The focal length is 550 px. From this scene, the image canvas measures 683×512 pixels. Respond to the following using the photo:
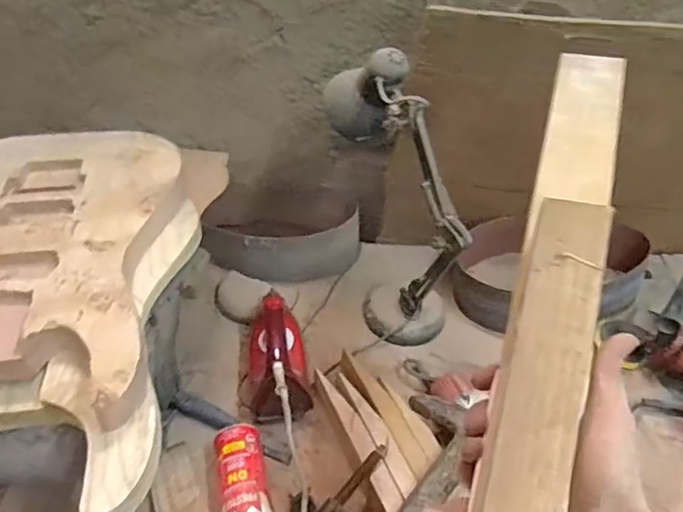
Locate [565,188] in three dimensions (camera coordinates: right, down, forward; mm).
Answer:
(186, -56, 459)

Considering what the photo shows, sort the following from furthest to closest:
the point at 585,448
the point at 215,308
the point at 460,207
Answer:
the point at 215,308 → the point at 460,207 → the point at 585,448

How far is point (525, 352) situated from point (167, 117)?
0.90 m

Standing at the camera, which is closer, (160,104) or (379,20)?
(379,20)

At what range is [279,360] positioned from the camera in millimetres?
800

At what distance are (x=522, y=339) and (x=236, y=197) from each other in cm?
81.8

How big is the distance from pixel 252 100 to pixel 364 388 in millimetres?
576

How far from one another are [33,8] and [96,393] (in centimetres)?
73.0

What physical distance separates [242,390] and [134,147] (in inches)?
15.70

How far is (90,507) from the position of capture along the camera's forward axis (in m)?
0.46

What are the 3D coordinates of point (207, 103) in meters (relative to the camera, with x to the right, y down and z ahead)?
(-0.256, -0.291, 1.052)

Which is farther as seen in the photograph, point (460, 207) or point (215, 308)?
point (215, 308)

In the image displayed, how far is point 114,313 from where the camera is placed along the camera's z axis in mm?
546

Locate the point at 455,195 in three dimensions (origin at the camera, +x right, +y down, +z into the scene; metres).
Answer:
(0.182, -0.098, 0.887)

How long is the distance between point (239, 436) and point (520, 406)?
0.50 meters

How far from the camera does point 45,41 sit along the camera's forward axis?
0.95 m

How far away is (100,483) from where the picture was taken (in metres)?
0.47

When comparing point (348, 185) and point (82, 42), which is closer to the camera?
point (82, 42)

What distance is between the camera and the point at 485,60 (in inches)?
31.11

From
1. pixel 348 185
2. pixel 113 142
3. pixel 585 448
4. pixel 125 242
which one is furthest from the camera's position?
pixel 348 185

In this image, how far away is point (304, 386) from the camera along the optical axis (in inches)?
32.88

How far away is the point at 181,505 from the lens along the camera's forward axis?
727 mm

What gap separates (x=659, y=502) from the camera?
74.8cm
